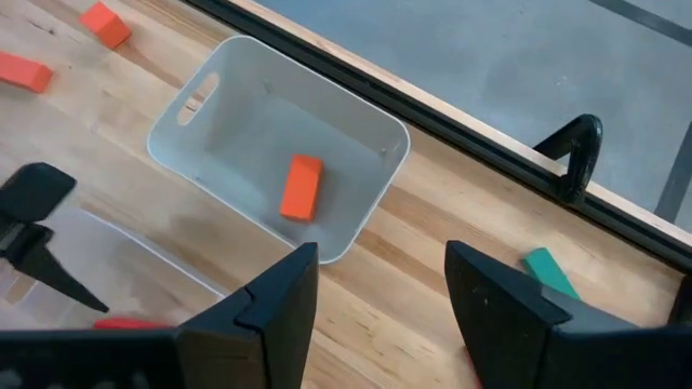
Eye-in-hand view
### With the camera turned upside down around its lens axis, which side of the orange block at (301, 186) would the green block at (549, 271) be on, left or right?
Left.

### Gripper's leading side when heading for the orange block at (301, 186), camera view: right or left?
Left.

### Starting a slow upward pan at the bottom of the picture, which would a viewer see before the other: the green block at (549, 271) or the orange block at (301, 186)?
The green block.

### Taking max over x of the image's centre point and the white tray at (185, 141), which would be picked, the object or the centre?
The centre.

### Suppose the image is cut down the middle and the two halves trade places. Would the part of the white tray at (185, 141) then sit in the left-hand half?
No.

